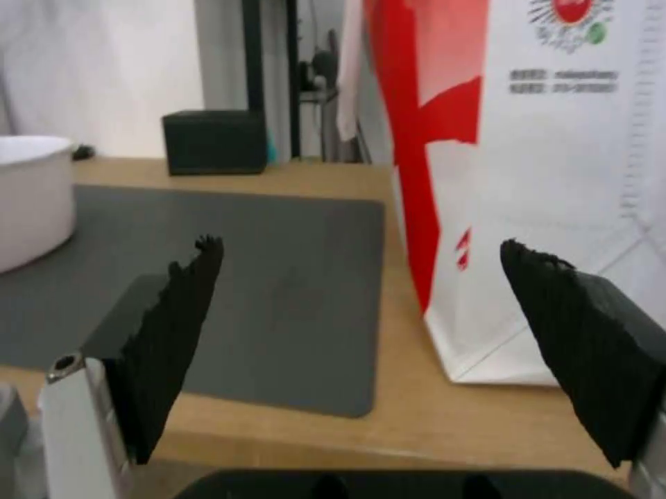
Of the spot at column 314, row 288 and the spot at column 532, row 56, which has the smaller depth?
The spot at column 532, row 56.
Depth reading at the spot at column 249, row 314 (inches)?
10.7 inches.
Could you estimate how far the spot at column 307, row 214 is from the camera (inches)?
18.7 inches.
